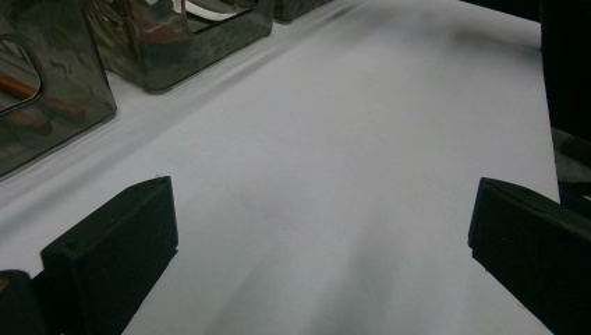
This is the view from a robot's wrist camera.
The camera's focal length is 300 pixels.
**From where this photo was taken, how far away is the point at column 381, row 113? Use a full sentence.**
The image puts the point at column 381, row 113 at a depth of 0.231 metres.

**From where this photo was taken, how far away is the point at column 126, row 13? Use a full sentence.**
Measured from the camera, the point at column 126, row 13 is 0.173 metres away.

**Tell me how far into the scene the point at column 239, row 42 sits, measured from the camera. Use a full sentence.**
In camera coordinates, the point at column 239, row 42 has a depth of 0.259 metres.

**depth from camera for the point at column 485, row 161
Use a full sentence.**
The distance between the lens and the point at column 485, row 161 is 0.210 metres.

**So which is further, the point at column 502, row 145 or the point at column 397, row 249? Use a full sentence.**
Of the point at column 502, row 145 and the point at column 397, row 249, the one with the larger depth is the point at column 502, row 145.

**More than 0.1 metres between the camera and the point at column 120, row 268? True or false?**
false

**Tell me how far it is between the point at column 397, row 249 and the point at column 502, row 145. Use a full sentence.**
The point at column 502, row 145 lies at a distance from the point at column 397, row 249 of about 0.139 metres.

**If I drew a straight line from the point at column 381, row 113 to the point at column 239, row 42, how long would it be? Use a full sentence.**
Between the point at column 381, row 113 and the point at column 239, row 42, the distance is 0.135 metres.

